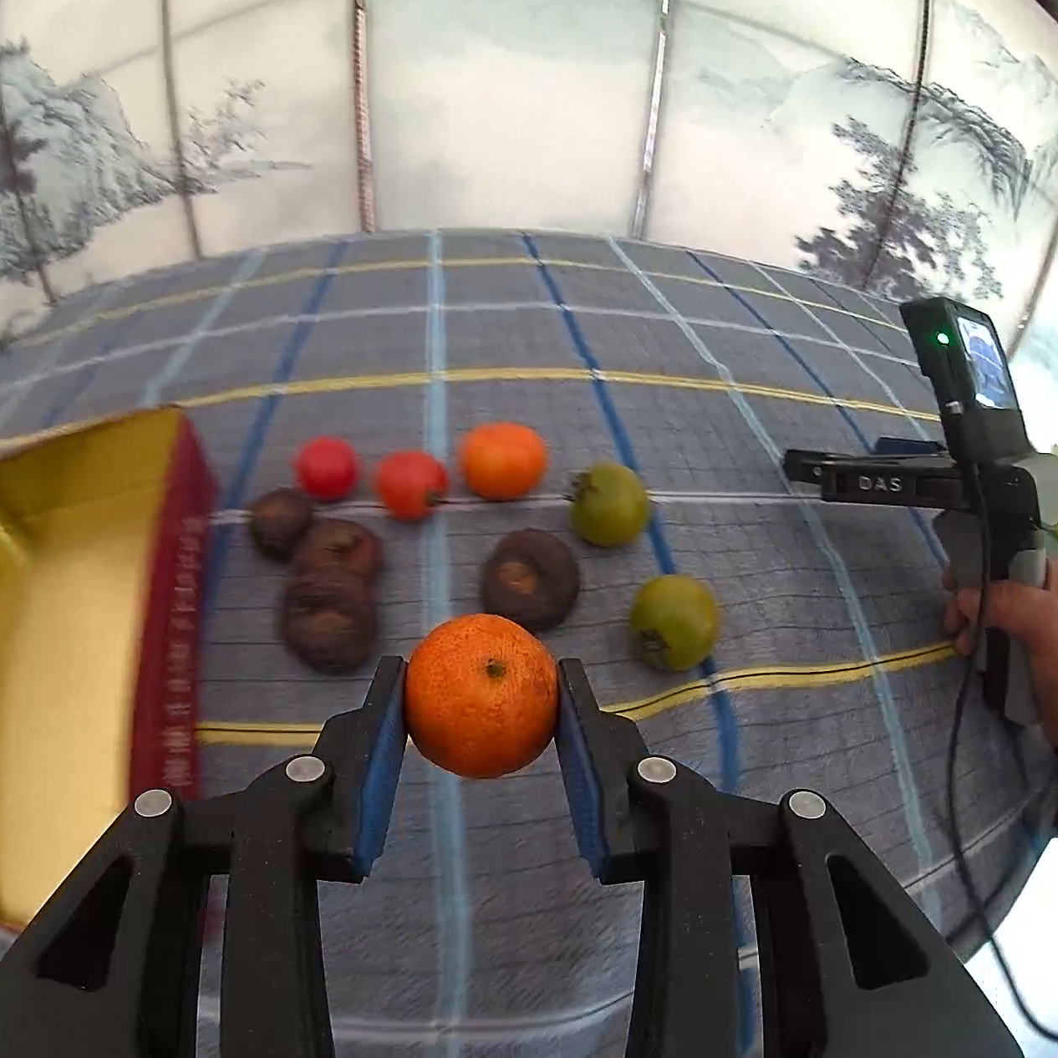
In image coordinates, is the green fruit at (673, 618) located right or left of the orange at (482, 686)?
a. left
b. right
b
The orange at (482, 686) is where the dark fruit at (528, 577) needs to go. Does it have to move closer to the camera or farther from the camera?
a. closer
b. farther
a
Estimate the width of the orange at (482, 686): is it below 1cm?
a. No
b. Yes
a
